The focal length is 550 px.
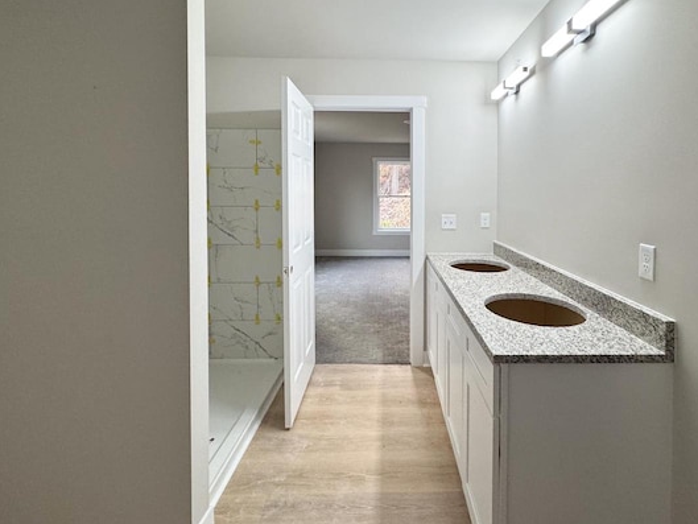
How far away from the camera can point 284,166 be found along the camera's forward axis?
9.44 feet

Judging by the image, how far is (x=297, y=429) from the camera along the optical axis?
2961 mm

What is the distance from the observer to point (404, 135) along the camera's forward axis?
31.5ft

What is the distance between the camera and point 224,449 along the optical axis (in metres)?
2.67

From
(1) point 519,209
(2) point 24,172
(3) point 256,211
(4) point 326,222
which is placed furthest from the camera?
(4) point 326,222

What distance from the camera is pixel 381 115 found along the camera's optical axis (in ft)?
24.8

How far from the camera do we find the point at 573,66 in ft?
8.15

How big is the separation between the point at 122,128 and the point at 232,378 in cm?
241

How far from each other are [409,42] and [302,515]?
2810 millimetres

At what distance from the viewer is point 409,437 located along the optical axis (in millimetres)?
2832

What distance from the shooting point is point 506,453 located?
156cm

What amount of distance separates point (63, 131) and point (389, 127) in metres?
7.27

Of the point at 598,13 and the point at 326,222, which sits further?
the point at 326,222

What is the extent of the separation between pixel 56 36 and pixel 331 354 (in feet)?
10.4

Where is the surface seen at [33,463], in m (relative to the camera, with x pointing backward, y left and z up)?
(-1.83, 1.07, -0.68)

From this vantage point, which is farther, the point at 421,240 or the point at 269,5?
the point at 421,240

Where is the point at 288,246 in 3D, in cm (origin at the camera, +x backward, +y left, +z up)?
(-296, 33, 9)

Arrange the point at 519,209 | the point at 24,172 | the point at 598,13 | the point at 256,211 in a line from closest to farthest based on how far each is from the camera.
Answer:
the point at 24,172 < the point at 598,13 < the point at 519,209 < the point at 256,211

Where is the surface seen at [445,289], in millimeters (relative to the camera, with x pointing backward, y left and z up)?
(-2850, -503, -145)

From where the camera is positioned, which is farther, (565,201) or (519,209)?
(519,209)

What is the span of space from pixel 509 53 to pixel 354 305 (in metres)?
3.54

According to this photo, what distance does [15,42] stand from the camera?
176cm

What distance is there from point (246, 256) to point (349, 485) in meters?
2.24
